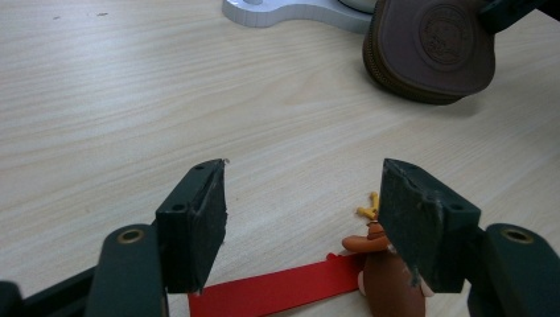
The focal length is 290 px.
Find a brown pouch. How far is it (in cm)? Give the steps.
Location: (428, 42)
Endpoints: (363, 52), (493, 52)
Span in the image = 493 − 363 = 130 px
Physical span ≈ 11.1 cm
Depth = focal length × physical span ÷ span in the image = 290 × 11.1 ÷ 130 = 24.8 cm
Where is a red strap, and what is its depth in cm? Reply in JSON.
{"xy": [262, 295], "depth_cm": 12.8}
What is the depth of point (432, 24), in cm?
23.9
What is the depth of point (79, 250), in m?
0.13
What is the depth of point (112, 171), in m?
0.16
